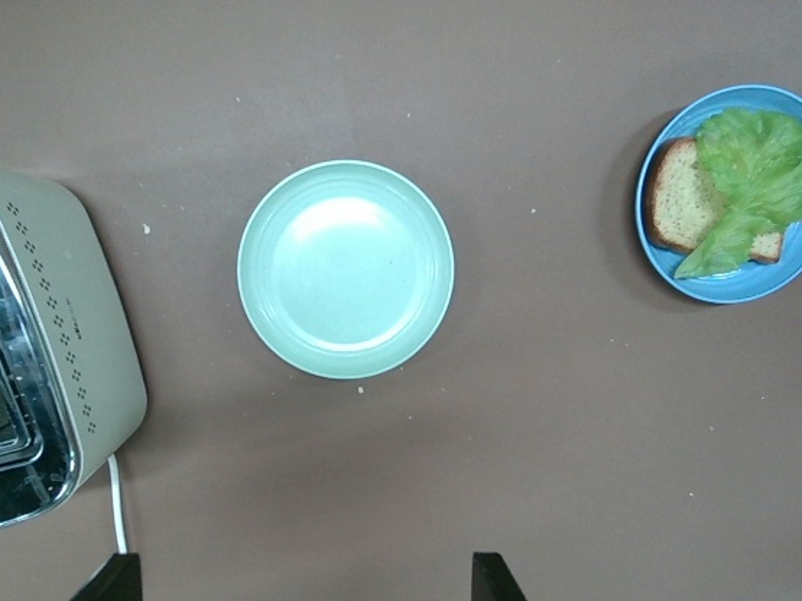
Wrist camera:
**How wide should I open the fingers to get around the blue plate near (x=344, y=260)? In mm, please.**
199

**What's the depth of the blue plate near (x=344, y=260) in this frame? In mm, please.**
529

